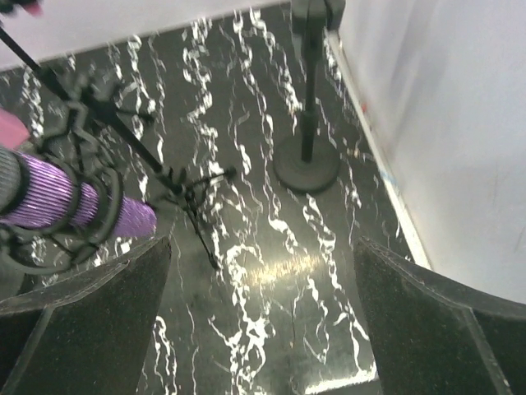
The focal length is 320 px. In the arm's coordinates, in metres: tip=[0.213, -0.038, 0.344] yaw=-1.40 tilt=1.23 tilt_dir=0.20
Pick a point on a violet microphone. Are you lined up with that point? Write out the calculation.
Violet microphone: at (35, 188)
Spot straight below the gripper: (284, 299)
Gap right in the picture ≈ -0.125 m
Gap up in the picture ≈ 0.035 m
Picture right, in the arm's axes = (cos(yaw), sin(yaw)) = (cos(-1.40), sin(-1.40)) = (0.170, -0.985)
Picture up, in the arm's axes = (-sin(yaw), cos(yaw)) = (0.985, 0.170)
Move = gap right × picture right + gap up × picture up = -0.125 × (0.170, -0.985) + 0.035 × (0.985, 0.170) = (0.013, 0.129) m
Goal = tip + move = (0.213, -0.038) + (0.013, 0.129) = (0.226, 0.091) m
Length of the move = √(0.013² + 0.129²) = 0.130 m
Lined up (within 0.02 m)? 0.130 ≥ 0.02, so no
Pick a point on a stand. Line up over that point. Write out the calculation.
Stand: at (306, 160)
Spot straight below the gripper: (284, 299)
Gap right in the picture ≈ 0.040 m
Gap up in the picture ≈ 0.207 m
Picture right, in the arm's axes = (cos(yaw), sin(yaw)) = (cos(-1.40), sin(-1.40)) = (0.170, -0.985)
Picture up, in the arm's axes = (-sin(yaw), cos(yaw)) = (0.985, 0.170)
Move = gap right × picture right + gap up × picture up = 0.040 × (0.170, -0.985) + 0.207 × (0.985, 0.170) = (0.211, -0.004) m
Goal = tip + move = (0.213, -0.038) + (0.211, -0.004) = (0.424, -0.042) m
Length of the move = √(0.211² + (-0.004)²) = 0.211 m
Lined up before moving (within 0.02 m)? 0.211 ≥ 0.02, so no
